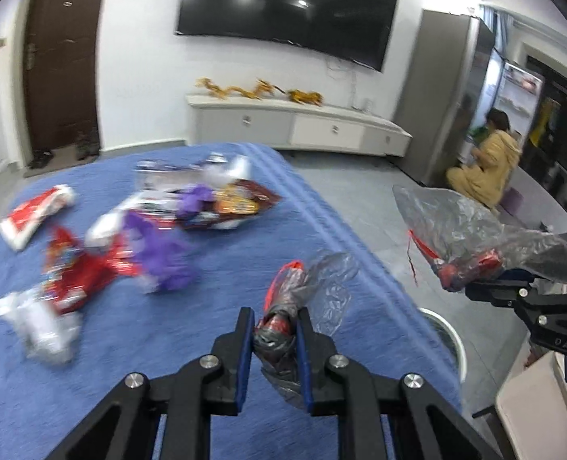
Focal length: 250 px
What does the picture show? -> Black robotic grippers handle crumpled plastic wrappers at a blue-covered table in a room with a cabinet and a wall-mounted screen.
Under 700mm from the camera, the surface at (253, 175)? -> Yep.
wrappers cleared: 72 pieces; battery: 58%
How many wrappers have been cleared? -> 72 pieces
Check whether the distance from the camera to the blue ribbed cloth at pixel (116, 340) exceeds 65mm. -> Yep.
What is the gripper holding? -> The gripper at the bottom is holding a crumpled clear plastic wrapper with some red on it.
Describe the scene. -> A table with a blue cover holds several crumpled plastic wrappers in white, red, purple and other colours, with black gripper parts in the foreground. Behind it are a white cabinet with gold-coloured ornaments, a large dark screen on the wall and a brown door. A person in a yellowish top is at the right, in the background.
